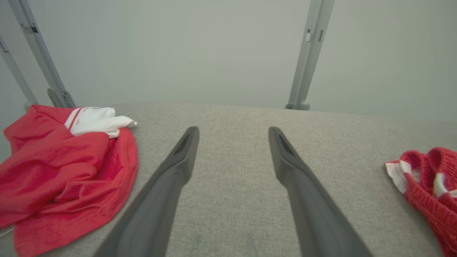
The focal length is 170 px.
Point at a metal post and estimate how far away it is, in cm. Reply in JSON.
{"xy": [309, 54], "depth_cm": 59.5}
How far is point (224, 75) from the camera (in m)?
0.65
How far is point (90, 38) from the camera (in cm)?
61.4
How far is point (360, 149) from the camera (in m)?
0.27
